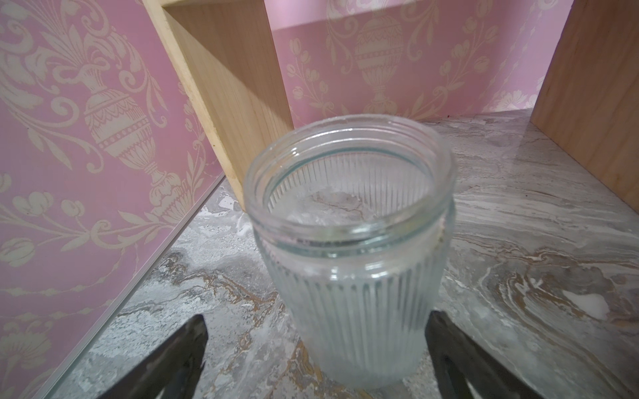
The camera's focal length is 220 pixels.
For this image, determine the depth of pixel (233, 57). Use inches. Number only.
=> 9.9
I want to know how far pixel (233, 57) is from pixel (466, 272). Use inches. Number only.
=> 12.0
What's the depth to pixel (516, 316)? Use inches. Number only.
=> 6.0
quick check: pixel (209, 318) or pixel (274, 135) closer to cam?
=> pixel (209, 318)
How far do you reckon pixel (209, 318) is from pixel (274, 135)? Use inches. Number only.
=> 9.6
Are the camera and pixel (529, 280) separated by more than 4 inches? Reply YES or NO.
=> YES
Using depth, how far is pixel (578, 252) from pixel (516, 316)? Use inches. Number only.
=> 3.2
